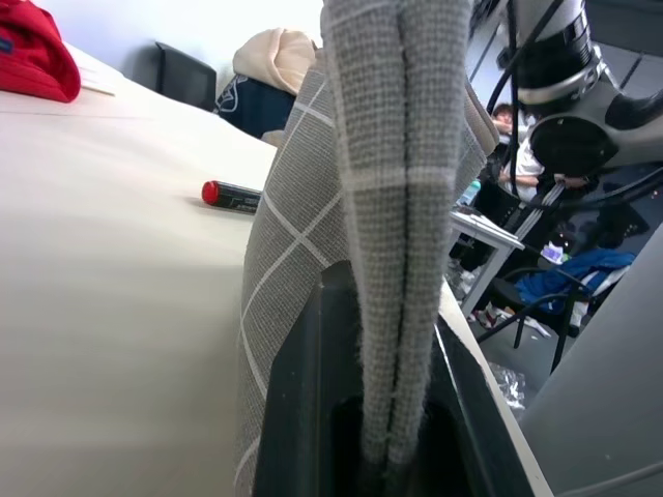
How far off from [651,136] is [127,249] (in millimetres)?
377

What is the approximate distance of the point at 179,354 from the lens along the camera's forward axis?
0.552ft

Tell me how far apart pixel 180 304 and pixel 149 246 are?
0.056 meters

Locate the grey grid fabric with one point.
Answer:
(399, 206)

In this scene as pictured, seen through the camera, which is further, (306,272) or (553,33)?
(553,33)

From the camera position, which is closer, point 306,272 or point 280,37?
point 306,272

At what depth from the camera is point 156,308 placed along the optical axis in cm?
19.0

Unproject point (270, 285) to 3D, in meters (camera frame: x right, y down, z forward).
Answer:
(-0.016, 0.010, 0.112)

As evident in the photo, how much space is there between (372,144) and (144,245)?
21.2 cm

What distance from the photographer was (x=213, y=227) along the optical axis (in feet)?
1.012

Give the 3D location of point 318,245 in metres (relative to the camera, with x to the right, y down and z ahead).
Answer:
(-0.003, -0.001, 0.102)

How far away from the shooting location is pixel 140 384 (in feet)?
0.474

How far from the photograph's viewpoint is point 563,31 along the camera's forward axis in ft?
0.964

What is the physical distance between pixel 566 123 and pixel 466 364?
0.337m

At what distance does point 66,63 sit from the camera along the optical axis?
15.78 inches

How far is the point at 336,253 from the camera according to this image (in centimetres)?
9.9

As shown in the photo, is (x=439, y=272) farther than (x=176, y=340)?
No

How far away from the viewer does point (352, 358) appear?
64mm
